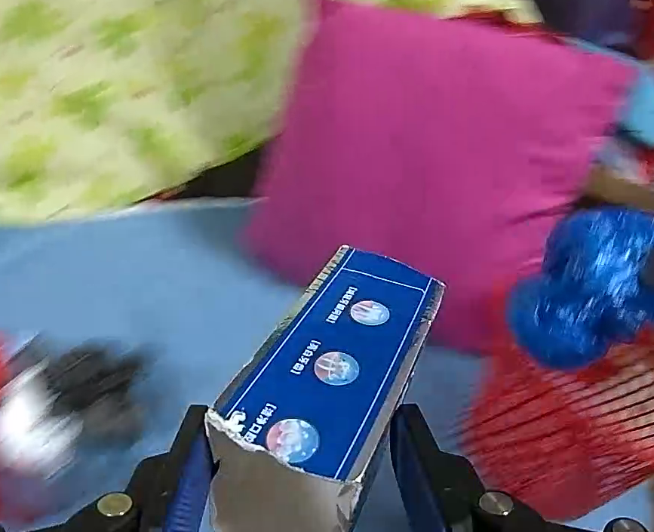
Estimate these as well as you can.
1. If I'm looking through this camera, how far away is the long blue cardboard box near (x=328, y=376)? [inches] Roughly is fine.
about 5 in
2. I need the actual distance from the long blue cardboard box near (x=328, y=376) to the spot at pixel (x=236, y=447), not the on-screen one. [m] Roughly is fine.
about 0.03 m
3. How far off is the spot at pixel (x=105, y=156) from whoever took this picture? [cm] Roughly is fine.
about 80 cm
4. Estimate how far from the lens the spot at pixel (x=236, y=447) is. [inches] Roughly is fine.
about 4 in
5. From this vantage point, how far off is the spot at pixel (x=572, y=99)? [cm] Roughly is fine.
about 40 cm
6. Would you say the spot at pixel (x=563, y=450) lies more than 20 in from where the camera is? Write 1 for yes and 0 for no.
0
